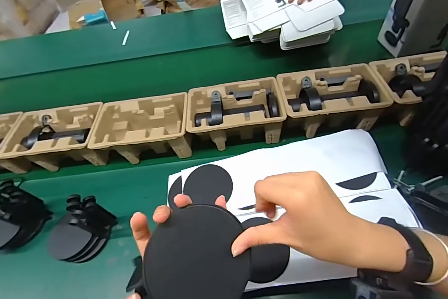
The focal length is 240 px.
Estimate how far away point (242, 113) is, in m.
0.562
